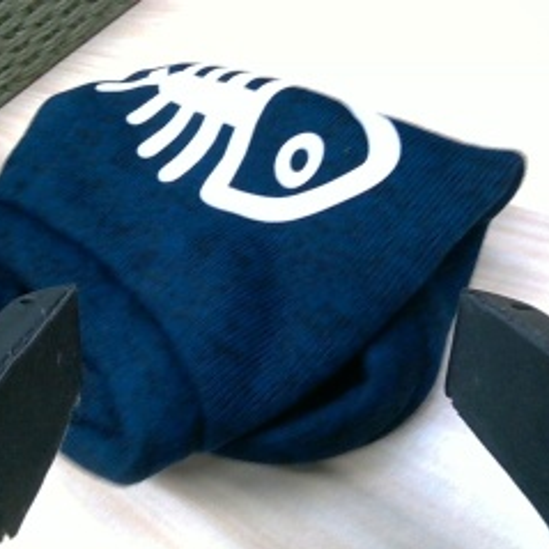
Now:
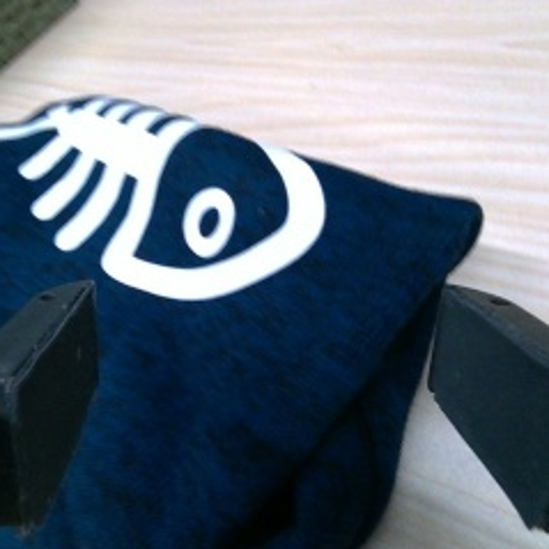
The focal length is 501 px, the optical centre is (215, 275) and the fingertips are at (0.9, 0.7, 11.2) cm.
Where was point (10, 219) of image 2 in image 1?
[119, 154]
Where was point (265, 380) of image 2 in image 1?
[345, 273]
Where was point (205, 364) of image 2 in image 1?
[292, 266]
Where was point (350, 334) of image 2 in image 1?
[418, 240]
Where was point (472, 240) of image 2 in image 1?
[518, 180]
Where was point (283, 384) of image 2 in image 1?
[361, 275]
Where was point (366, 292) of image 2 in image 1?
[432, 211]
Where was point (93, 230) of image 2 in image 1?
[192, 166]
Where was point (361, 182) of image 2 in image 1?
[429, 136]
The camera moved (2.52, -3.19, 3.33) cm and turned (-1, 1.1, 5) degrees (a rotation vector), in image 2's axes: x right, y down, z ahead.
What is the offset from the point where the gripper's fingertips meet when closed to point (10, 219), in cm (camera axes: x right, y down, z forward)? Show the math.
In image 1: (119, 154)
Lens distortion: small
With the camera's turn undone = (119, 154) rotated by (1, -1.1, -5) degrees = (98, 154)
Parallax in x = 98 - 10 = 88 px
Pixels from centre = 98 - 215 = -117 px
Depth = (focal length * move right - pixels from centre * move ahead) / parallax = (501 * 2.52 - (-117) * 3.33) / 88 = (1262.52 - (-389.61)) / 88 = 1652.13 / 88 = 18.8 cm
Right of the camera = (x - centre x) * depth / focal length = (10 - 215) * 18.8 / 501 = -7.7 cm
Down from the camera = (y - centre y) * depth / focal length = (219 - 275) * 18.8 / 501 = -2.1 cm
From the fingertips = (right, down, depth) - fingertips = (-7.7, -2.1, 18.8) - (0.9, 0.7, 11.2) = (-8.6, -2.8, 7.6) cm
If I closed now, would that point be between the fingertips? no
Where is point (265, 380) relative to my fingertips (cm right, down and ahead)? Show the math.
In image 1: (345, 273)
Lens distortion: small
With the camera's turn undone = (345, 273) rotated by (1, -1.1, -5) degrees = (334, 253)
Parallax in y = 253 - 380 = -127 px
Pixels from centre = 253 - 275 = -22 px
Depth = (focal length * move down - pixels from centre * move ahead) / parallax = (501 * (-3.19) - (-22) * 3.33) / (-127) = (-1598.19 - (-73.26)) / (-127) = -1524.93 / (-127) = 12.0 cm
Right of the camera = (x - centre x) * depth / focal length = (265 - 215) * 12.0 / 501 = 1.2 cm
Down from the camera = (y - centre y) * depth / focal length = (380 - 275) * 12.0 / 501 = 2.5 cm
From the fingertips = (right, down, depth) - fingertips = (1.2, 2.5, 12.0) - (0.9, 0.7, 11.2) = (0.3, 1.8, 0.8) cm
If I closed now, would that point be between the fingertips? no
